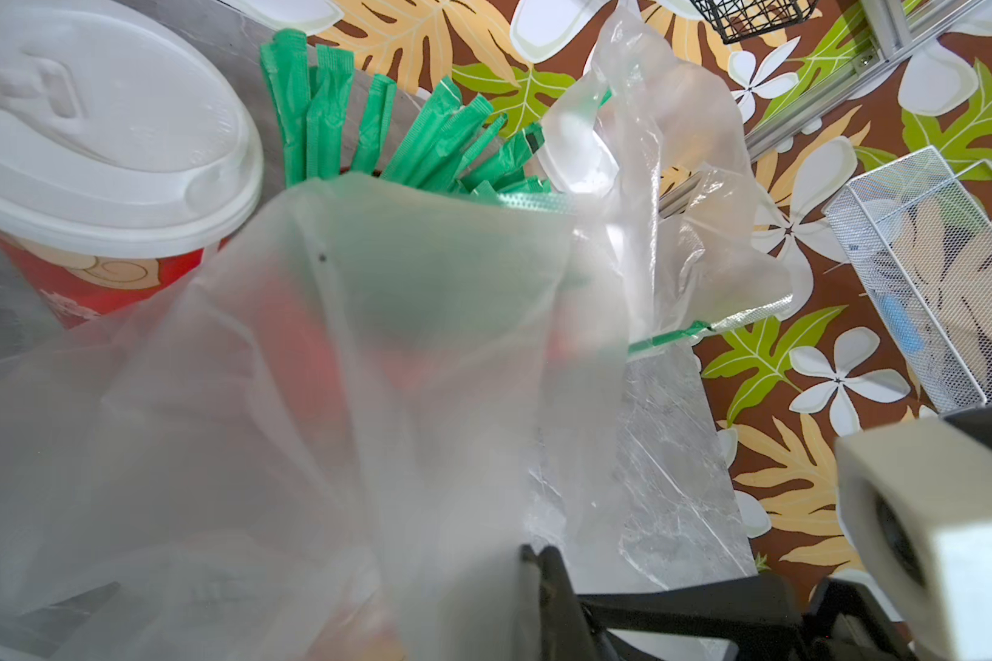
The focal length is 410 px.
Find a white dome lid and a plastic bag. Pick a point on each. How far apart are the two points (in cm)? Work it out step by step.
White dome lid: at (110, 151), depth: about 12.7 cm
Plastic bag: at (697, 275), depth: about 28.2 cm
Difference in the image plane: about 24.5 cm
Depth difference = 28.2 - 12.7 = 15.5 cm
Straight-line distance = sqrt(difference in the image plane^2 + depth difference^2) = sqrt(24.5^2 + 15.5^2) = 29.0 cm
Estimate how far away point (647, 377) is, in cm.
59.9
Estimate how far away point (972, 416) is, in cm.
8.2
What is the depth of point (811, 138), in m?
0.65
